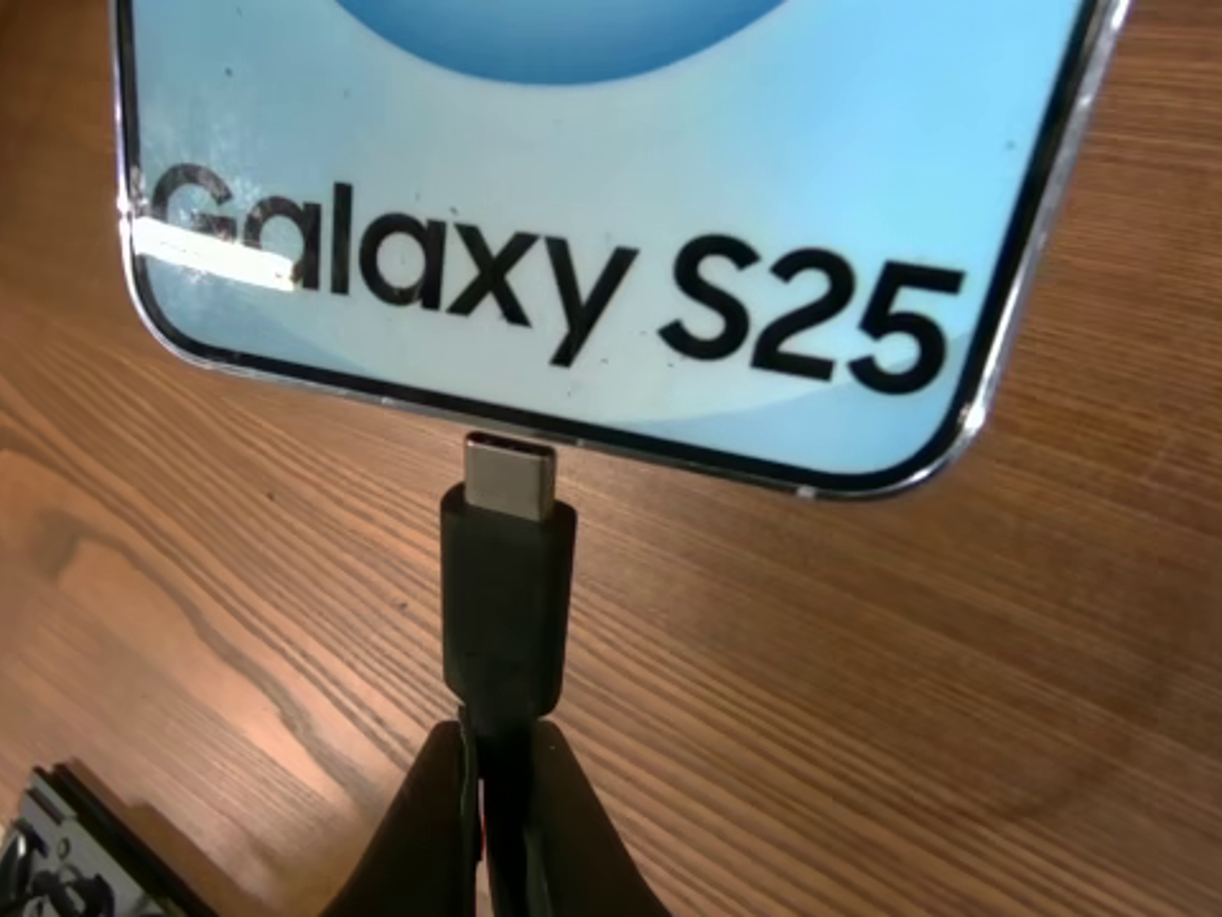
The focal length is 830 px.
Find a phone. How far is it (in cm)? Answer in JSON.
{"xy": [612, 154], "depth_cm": 5.9}
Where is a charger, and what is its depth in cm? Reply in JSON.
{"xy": [507, 574], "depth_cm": 8.4}
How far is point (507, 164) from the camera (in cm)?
6.1
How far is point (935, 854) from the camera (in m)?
0.28
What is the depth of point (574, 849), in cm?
6.4
